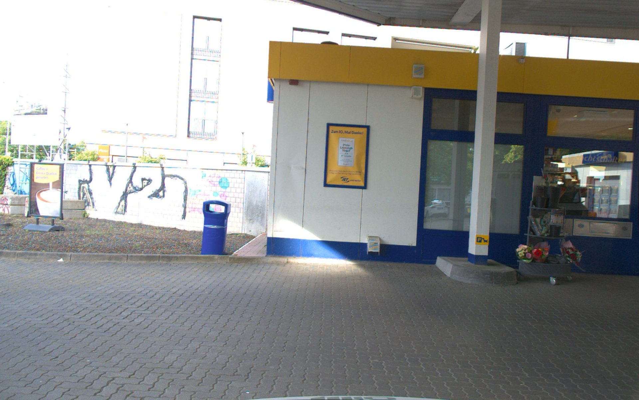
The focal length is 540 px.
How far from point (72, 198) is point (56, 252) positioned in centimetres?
1013

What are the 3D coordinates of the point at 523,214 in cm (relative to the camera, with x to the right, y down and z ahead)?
(344, 30, 930)

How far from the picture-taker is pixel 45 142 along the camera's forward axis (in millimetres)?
17975

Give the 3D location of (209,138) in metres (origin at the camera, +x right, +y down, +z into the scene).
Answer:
(-8.52, -4.11, 39.61)

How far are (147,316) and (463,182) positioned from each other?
575cm

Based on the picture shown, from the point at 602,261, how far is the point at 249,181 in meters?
8.40

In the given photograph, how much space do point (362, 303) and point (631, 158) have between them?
6151 millimetres

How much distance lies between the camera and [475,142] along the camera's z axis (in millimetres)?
9319

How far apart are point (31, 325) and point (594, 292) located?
7.16 m

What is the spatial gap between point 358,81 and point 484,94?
2081 millimetres

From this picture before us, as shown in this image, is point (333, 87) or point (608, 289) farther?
point (333, 87)

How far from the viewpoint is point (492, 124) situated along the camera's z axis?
8334 mm

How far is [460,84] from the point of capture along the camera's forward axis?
914 cm

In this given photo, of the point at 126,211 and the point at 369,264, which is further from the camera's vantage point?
the point at 126,211

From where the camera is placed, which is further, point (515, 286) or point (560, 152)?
point (560, 152)

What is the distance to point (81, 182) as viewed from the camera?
18654 millimetres

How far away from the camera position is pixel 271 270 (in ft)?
28.0

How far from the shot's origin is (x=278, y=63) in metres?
9.10

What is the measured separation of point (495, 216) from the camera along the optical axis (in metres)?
9.33

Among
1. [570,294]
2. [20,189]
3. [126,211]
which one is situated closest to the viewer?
[570,294]

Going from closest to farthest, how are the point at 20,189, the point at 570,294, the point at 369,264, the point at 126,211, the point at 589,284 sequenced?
the point at 570,294, the point at 589,284, the point at 369,264, the point at 126,211, the point at 20,189

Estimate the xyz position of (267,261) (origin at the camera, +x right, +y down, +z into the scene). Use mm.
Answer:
(-975, 1043, 9142)

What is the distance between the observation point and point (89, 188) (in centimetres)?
1836
